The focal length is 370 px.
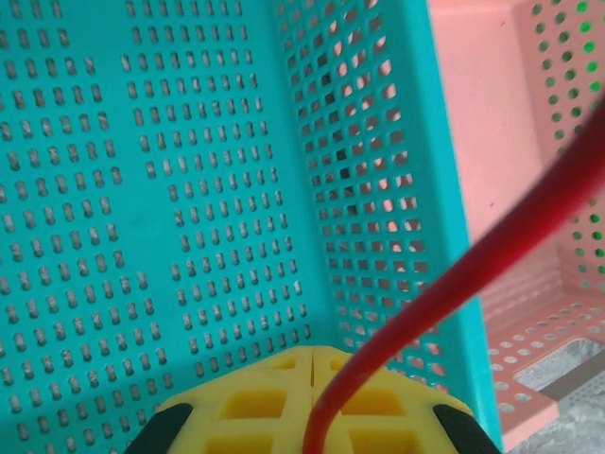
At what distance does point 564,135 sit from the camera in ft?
1.007

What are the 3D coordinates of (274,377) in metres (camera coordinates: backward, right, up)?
(-0.073, -0.006, -0.030)

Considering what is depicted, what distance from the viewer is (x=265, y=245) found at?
0.773 ft

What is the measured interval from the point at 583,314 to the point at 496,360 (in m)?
0.099

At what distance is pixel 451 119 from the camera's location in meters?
0.293

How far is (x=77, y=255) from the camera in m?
0.197

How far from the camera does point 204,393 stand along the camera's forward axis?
6.7 centimetres

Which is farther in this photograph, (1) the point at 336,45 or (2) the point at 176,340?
(2) the point at 176,340

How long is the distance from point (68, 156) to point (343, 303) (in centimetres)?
17.8

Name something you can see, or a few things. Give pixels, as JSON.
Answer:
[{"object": "red cable", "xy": [454, 284]}]

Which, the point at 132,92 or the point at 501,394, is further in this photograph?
the point at 501,394

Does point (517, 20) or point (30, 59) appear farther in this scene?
point (517, 20)

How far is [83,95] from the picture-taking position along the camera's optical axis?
0.650ft

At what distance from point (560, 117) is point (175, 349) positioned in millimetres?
348

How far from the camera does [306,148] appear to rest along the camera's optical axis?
234 mm

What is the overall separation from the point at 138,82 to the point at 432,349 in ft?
0.713

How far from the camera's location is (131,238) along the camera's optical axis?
0.680 feet

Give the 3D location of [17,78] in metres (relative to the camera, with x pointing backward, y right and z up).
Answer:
(-0.187, -0.147, 0.076)
